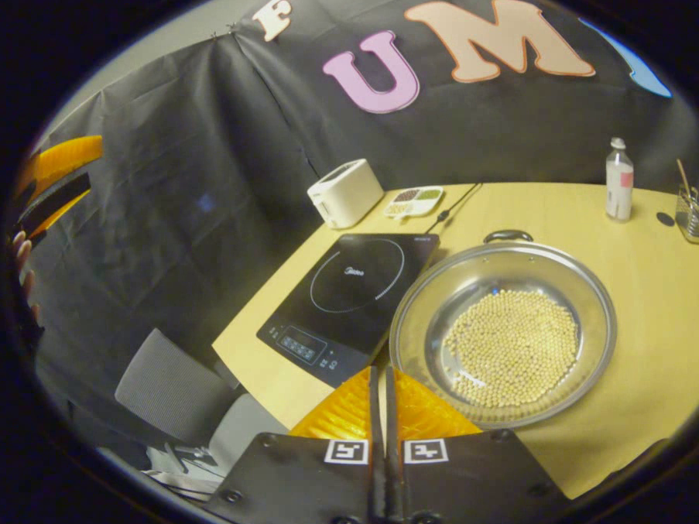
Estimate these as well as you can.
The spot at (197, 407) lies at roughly 58 cm from the camera.
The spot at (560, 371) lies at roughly 18 cm from the camera.
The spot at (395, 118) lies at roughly 58 cm from the camera.
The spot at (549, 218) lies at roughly 38 cm from the camera.
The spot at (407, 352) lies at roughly 27 cm from the camera.
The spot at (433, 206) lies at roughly 58 cm from the camera.
